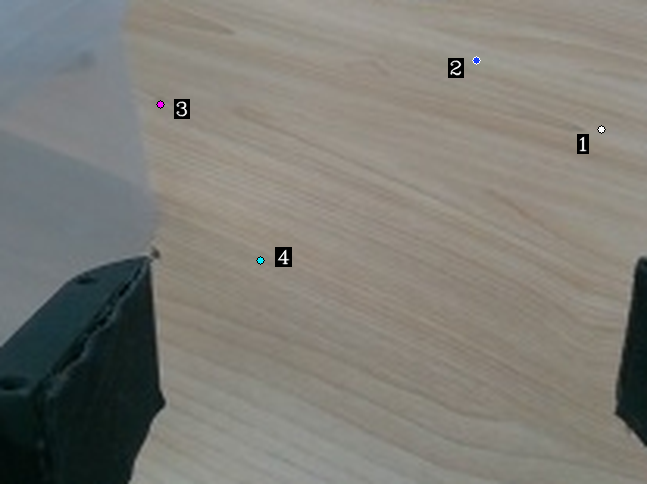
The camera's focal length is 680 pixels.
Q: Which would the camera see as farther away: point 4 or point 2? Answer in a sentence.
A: Of point 4 and point 2, the more distant from the viewpoint is point 2.
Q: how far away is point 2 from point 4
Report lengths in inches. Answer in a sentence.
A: The Euclidean distance from point 4 to point 2 measures 6.4 inches.
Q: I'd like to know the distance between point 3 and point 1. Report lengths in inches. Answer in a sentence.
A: Point 3 and point 1 are 7.8 inches apart.
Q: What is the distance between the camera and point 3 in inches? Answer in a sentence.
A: From the viewpoint of this photo, point 3 is 12.1 inches away.
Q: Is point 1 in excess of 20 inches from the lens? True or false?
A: false
